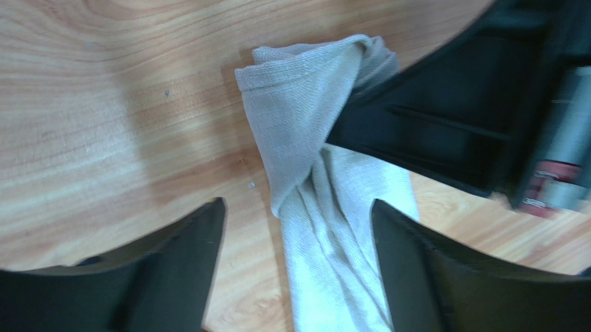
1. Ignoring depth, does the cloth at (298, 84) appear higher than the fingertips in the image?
Yes.
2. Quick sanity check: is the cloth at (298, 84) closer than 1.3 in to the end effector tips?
No.
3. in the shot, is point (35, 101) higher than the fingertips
Yes.
